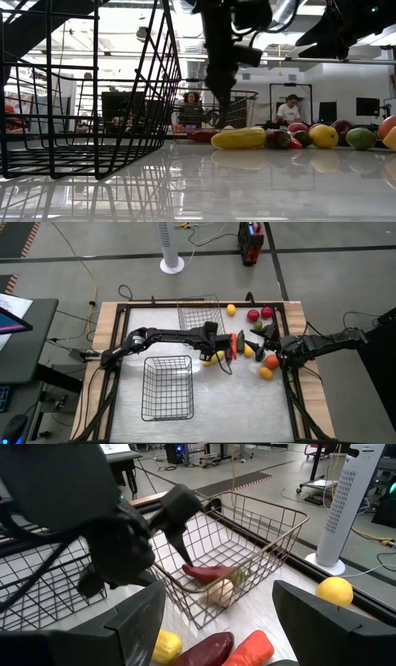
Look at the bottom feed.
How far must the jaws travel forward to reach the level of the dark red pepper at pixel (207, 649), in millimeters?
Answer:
Still 121 mm.
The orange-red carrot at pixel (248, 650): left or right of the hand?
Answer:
I'm going with right.
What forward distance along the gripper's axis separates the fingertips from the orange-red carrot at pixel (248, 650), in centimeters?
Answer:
The orange-red carrot at pixel (248, 650) is 11.4 cm ahead.
